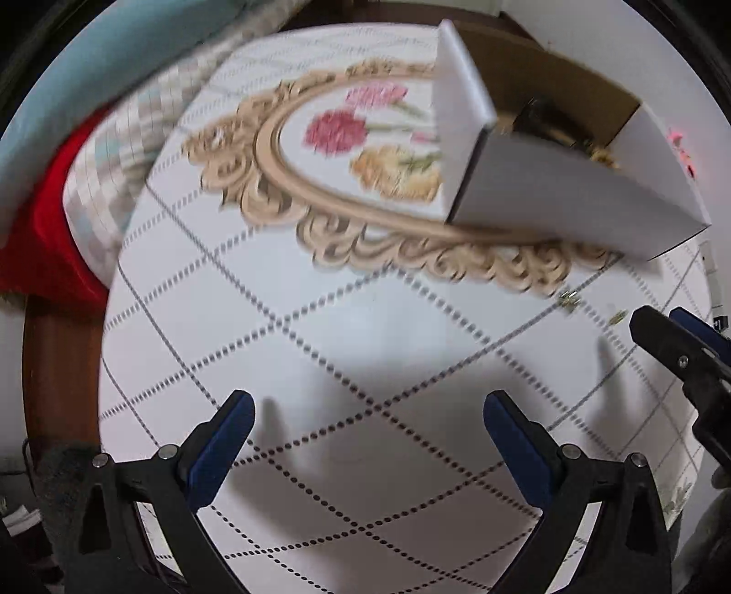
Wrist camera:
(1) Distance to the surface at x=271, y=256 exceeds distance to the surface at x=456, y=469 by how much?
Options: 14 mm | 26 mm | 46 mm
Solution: 26 mm
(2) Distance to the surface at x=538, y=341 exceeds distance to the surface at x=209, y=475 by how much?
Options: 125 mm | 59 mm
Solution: 59 mm
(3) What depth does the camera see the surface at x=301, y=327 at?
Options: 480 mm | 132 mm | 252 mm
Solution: 132 mm
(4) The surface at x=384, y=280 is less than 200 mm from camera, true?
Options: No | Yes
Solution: Yes
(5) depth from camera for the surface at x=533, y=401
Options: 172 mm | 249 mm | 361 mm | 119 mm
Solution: 119 mm
